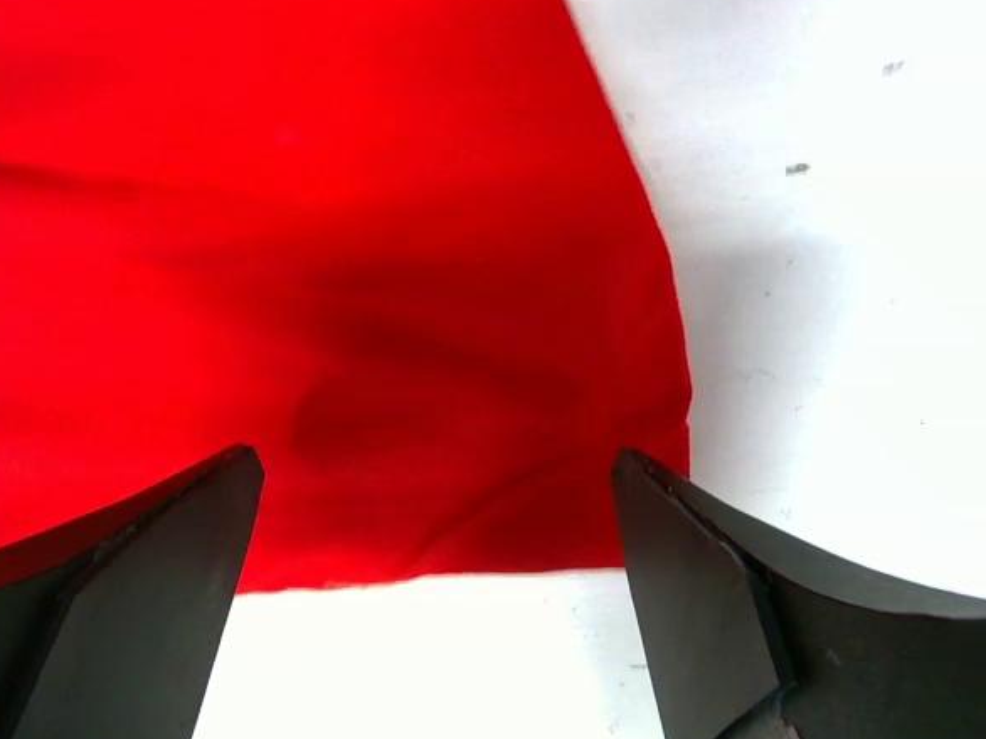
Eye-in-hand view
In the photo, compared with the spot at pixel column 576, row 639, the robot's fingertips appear higher.
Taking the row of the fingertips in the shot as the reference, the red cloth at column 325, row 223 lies above it.
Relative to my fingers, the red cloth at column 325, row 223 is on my left.
